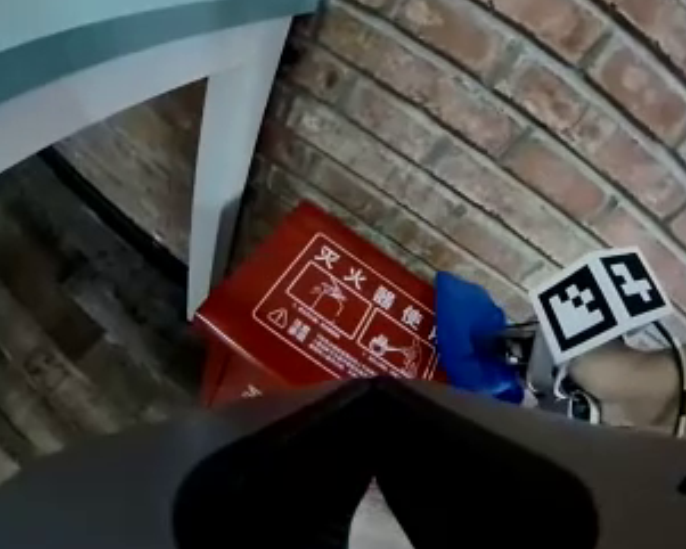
Q: Estimate the distance between the camera and the point at (468, 331).
A: 361mm
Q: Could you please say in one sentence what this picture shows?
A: A gripper's camera looks down at a red box with white Chinese lettering, beside a blue item and a black-and-white marker, against a brick-patterned wall.
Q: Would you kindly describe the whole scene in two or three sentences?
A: A red box printed with white Chinese text and pictograms sits in a corner by a brick-patterned wall, next to the leg of a pale table or stand. To its right are a crumpled-looking blue item and a white piece with black square marker patterns, which seems to be attached to some device. The dark fingers of a gripper fill the bottom of the view, and a dark wood-look floor is on the left.
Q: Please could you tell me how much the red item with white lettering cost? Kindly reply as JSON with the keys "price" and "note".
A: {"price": null, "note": "I'm afraid the price can't be told from this photo."}
Q: Which object lies further away from the lens, the box at (322, 310) or the point at (420, 219)?
A: The point at (420, 219)
